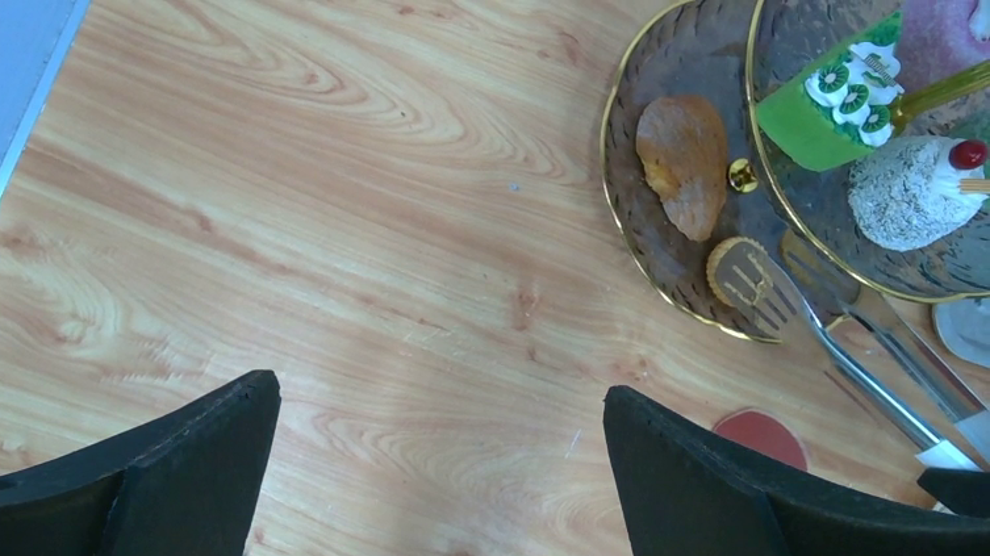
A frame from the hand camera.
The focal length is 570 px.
> Comparing closeness to the camera, which of these claims is accurate: the green cake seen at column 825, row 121 is nearer or the brown pastry is nearer?
[A] the green cake is nearer
[B] the brown pastry is nearer
A
> If the arm reached for the image centre instead of the brown pastry, which way would it need to shift to reach the brown pastry, left or right?
[A] right
[B] left
A
> Pushing the green cake rightward: does that bring it nearer the image centre?
[A] no
[B] yes
A
> Would the green cake need a longer hook than the brown pastry to pull it in to the camera?
[A] yes
[B] no
B
> After a horizontal flip (left swapped with right), which half of the image would the brown pastry be in, left or right?
[A] left
[B] right
A
> Bucketing x into two bins where bin 0 is the left half, which does the green cake fall in, column 1 or column 0?
[A] column 0
[B] column 1
B
